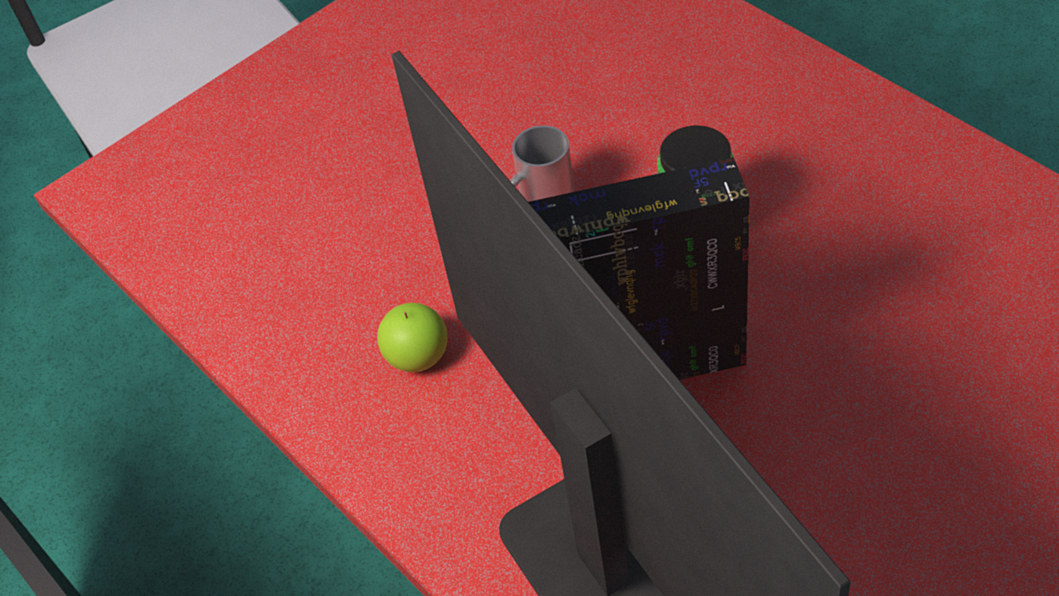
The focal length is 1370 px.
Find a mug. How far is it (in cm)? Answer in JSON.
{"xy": [542, 151], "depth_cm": 162.4}
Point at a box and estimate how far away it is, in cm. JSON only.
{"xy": [668, 258], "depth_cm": 132.0}
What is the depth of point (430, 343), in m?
1.48
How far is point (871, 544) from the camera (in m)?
1.34
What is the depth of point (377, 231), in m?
1.67
